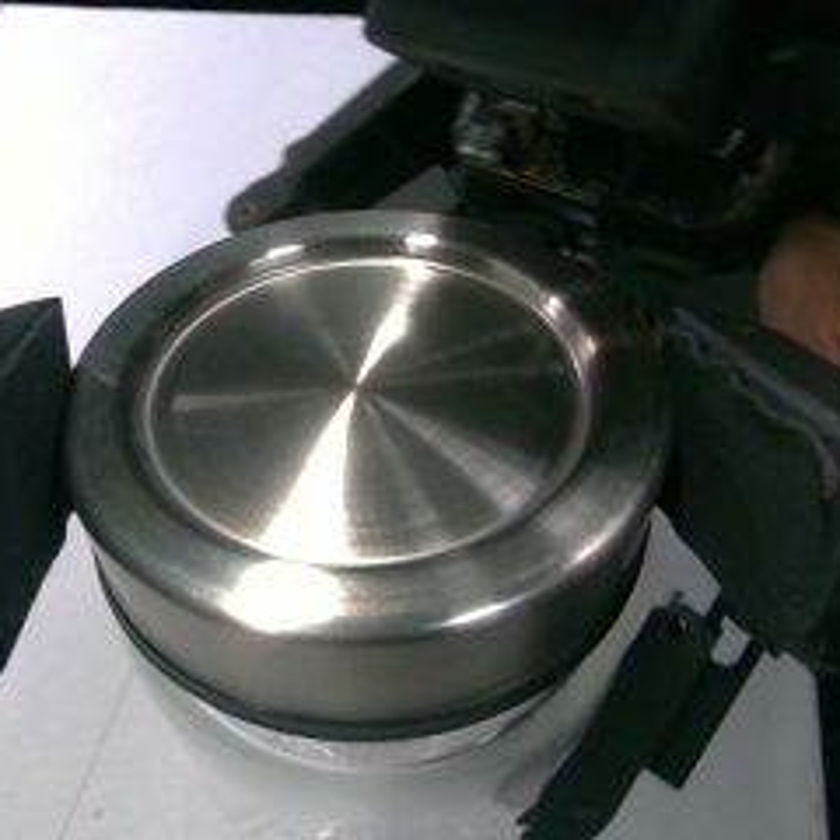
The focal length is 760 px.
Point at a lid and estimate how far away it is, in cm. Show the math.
Location: (369, 400)
Endpoints: (71, 476), (656, 476)
Size in pixels = 656 − 71 = 585 px
Actual size ≈ 6.5 cm
Depth = focal length × actual size / size in pixels = 760 × 6.5 / 585 = 8.4 cm
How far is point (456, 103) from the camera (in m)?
0.141
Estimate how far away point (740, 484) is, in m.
0.083
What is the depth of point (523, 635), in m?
0.076
